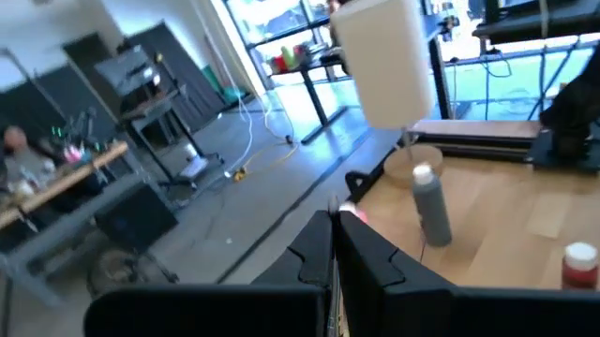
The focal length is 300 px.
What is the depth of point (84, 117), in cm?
275.8
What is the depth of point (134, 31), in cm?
418.6
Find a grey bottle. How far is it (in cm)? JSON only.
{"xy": [431, 211], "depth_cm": 51.5}
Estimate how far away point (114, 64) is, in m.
2.68
